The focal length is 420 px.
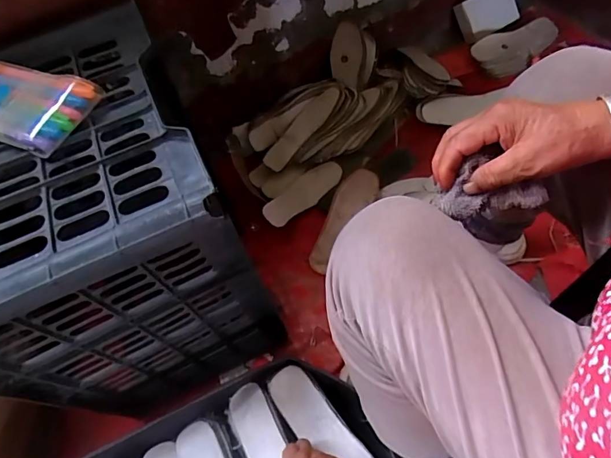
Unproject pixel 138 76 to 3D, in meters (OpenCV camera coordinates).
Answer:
(-0.177, -0.163, 0.432)

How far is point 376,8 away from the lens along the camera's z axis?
89.6cm

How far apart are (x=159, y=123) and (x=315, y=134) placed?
51.3cm

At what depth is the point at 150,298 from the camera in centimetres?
43.7

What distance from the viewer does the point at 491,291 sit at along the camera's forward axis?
12.78 inches

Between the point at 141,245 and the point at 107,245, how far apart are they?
0.026 metres

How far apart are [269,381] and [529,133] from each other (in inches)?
17.48

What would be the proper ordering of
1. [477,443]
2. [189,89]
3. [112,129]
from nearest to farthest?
[477,443] → [112,129] → [189,89]

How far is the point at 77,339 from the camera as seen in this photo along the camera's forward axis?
1.411 ft

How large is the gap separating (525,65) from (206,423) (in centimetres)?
100.2

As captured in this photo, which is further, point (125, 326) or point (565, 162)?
point (125, 326)

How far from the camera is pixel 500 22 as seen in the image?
1.035m

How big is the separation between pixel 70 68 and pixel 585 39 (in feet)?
3.706

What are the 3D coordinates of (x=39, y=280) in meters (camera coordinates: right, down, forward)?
(-0.203, 0.038, 0.324)

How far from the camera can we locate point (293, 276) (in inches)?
31.94

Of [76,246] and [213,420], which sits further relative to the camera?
[213,420]

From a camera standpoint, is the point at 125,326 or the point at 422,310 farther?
the point at 125,326

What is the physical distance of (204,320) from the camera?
54.2 centimetres

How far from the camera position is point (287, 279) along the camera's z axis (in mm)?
807

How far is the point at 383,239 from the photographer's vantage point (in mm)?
337

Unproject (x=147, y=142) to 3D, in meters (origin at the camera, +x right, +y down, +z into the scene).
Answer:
(-0.150, -0.083, 0.391)

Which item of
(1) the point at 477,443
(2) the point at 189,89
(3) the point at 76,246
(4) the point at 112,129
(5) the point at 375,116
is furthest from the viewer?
(5) the point at 375,116

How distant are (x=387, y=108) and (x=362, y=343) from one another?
64.2cm
